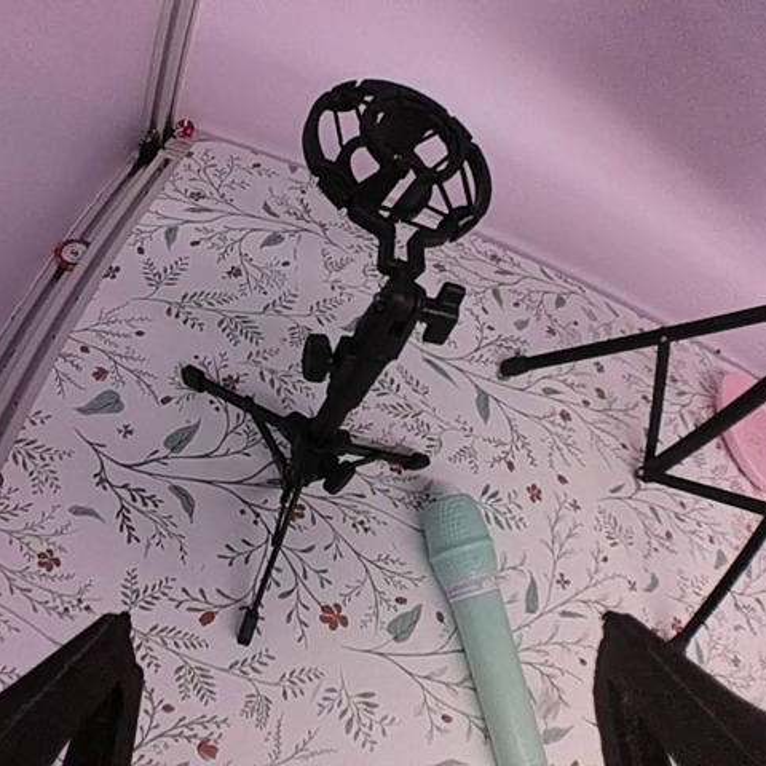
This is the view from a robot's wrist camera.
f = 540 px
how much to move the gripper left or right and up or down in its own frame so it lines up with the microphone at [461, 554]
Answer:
The sideways and vertical offset from the gripper's axis to the microphone at [461, 554] is 6.5 cm right and 17.3 cm down.
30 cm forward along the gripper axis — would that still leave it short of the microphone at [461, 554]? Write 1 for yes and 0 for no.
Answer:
0
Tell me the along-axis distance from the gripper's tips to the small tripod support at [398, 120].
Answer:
The small tripod support at [398, 120] is 21.4 cm ahead.
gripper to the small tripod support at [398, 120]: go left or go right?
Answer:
Right, as far as I can tell.
